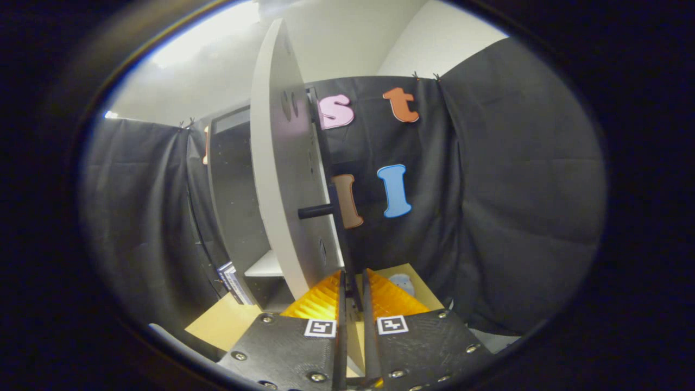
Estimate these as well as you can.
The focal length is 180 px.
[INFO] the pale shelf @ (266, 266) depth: 16.0 cm
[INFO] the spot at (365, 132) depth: 24.5 cm
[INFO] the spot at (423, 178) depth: 26.2 cm
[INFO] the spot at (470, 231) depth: 26.1 cm
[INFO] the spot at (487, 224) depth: 22.9 cm
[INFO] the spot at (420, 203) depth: 26.8 cm
